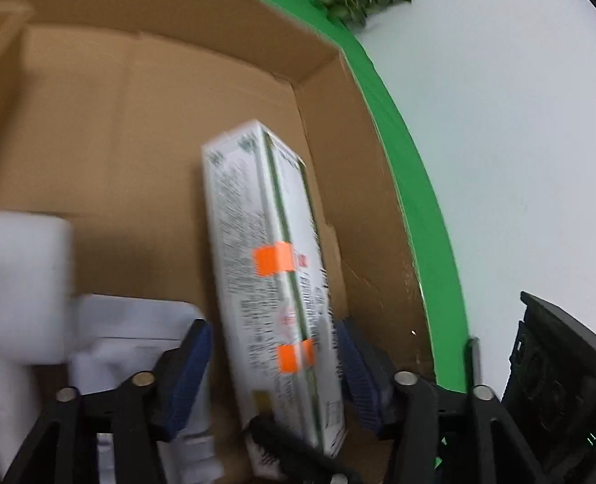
[request] Determine the distance from pixel (210, 453) to pixel (379, 462). (in cm)
[reply] 12.7 centimeters
[request] Quick one: pixel (111, 173) or pixel (379, 462), which is farther out from the camera?
[reply] pixel (379, 462)
[request] Estimate how far from the lens pixel (506, 230) is. (in cm)
[reply] 46.8 centimeters
[request] I'm trying to figure out how much farther back pixel (333, 132) is than pixel (216, 296). Any idea, in cm?
[reply] 9.1 centimeters
